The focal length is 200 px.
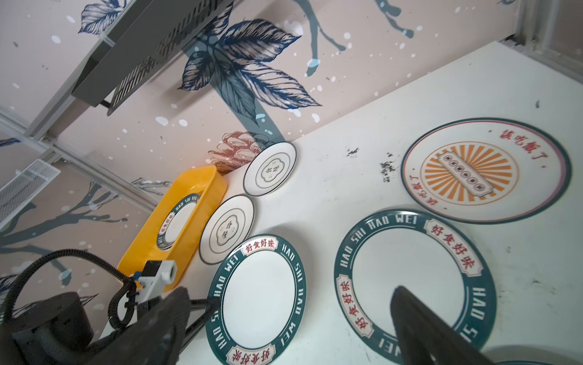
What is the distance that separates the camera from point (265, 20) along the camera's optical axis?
1.430 ft

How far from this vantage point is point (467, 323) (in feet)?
0.702

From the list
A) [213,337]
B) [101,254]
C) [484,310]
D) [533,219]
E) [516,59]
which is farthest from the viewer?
[101,254]

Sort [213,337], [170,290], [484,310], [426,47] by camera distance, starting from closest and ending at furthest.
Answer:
1. [484,310]
2. [213,337]
3. [426,47]
4. [170,290]

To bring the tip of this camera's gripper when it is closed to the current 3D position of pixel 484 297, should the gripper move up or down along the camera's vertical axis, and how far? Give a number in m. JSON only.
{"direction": "down", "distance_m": 0.066}

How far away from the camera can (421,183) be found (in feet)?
1.083

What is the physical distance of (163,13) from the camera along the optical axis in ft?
0.949

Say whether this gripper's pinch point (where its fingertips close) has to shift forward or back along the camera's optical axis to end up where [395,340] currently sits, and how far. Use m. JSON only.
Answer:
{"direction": "forward", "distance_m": 0.145}

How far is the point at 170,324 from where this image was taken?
0.080 m

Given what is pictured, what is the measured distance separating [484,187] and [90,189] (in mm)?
1049

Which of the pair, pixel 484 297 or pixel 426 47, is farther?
pixel 426 47

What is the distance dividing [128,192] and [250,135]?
55.4cm

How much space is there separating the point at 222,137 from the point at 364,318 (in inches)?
22.29

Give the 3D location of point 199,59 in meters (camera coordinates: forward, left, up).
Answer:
(0.494, 0.222, 0.271)

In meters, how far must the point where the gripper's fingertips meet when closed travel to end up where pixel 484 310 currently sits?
0.245

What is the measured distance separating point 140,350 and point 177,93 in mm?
612

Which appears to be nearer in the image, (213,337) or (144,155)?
(213,337)

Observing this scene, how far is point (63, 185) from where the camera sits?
2.132 feet

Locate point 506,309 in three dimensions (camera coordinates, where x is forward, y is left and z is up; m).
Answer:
(0.212, -0.225, -0.127)

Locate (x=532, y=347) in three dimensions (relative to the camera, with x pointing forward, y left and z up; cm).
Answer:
(19.0, -22.5, -14.7)

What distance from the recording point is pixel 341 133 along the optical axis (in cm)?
51.8

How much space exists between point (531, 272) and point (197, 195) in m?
0.718

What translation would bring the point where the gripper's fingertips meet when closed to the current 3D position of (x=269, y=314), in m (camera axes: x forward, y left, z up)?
(0.214, 0.031, -0.140)

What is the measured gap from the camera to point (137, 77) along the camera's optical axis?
0.391 m

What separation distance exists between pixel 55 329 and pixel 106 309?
0.571 metres

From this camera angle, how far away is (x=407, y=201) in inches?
13.07
